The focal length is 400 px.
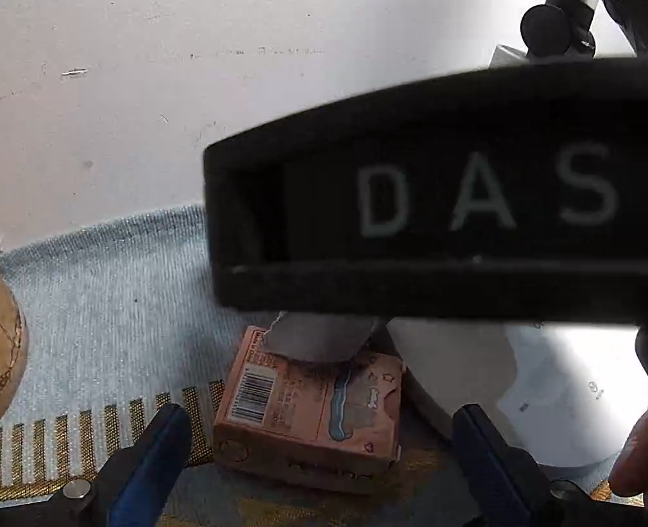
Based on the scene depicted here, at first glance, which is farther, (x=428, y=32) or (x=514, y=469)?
(x=428, y=32)

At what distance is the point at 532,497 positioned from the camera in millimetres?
65

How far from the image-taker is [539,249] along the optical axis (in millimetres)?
34

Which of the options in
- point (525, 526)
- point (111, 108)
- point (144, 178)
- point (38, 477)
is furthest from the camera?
point (144, 178)

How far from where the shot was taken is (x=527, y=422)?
0.123 meters

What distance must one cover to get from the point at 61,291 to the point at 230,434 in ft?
0.370

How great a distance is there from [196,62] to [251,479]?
0.156 metres

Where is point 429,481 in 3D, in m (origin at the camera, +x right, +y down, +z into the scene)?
(0.037, 0.075, 0.119)

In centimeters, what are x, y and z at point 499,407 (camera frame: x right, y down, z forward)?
(6.4, 5.1, 12.6)

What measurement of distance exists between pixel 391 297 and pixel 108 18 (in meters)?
0.147

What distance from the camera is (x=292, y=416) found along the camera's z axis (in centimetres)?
11.2

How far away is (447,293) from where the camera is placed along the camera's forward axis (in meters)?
0.039

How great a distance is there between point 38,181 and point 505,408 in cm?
21.3

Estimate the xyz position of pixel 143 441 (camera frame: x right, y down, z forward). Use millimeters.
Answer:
(-46, 44, 84)

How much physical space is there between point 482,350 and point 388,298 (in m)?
0.118

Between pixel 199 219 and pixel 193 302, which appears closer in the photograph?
pixel 193 302

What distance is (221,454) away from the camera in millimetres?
111

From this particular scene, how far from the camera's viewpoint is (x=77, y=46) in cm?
11.2

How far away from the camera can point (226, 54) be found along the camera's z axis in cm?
14.1

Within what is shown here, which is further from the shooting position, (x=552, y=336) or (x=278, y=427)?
(x=552, y=336)

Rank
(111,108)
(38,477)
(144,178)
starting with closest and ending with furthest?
(38,477) < (111,108) < (144,178)

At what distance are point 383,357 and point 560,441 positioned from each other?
7.7 cm

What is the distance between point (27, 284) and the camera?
15.2 cm
